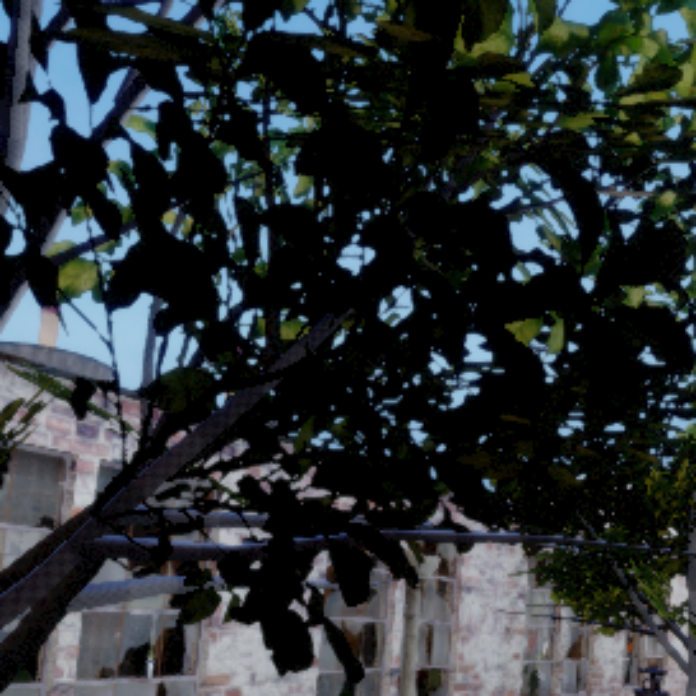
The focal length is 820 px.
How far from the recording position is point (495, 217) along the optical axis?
4.90ft

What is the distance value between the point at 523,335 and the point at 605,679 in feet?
59.6

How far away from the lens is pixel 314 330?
9.11 feet

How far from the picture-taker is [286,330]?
428 centimetres

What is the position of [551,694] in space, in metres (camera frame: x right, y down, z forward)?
(4.47, 7.56, 16.41)

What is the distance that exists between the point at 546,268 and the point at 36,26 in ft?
4.06

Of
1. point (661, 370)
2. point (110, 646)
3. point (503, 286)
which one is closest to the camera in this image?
point (503, 286)

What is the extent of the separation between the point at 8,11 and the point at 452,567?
13.2 meters

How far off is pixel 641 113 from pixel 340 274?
2.56 feet

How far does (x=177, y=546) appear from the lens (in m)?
2.46

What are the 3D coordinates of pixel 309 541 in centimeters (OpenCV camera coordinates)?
(-11, 58, 236)

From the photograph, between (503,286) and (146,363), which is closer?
(503,286)

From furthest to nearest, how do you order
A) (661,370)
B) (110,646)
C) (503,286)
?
(110,646), (661,370), (503,286)

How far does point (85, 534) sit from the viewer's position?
8.35 feet

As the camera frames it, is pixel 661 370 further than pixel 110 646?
No

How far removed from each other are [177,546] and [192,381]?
717 millimetres

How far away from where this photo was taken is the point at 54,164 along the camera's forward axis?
6.90 feet

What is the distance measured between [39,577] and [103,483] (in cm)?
1189

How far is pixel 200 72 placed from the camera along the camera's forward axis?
5.82 feet

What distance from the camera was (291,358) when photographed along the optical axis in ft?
8.96

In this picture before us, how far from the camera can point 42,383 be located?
4227 mm

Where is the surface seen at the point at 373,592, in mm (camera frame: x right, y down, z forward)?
(543, 5223, 16715)
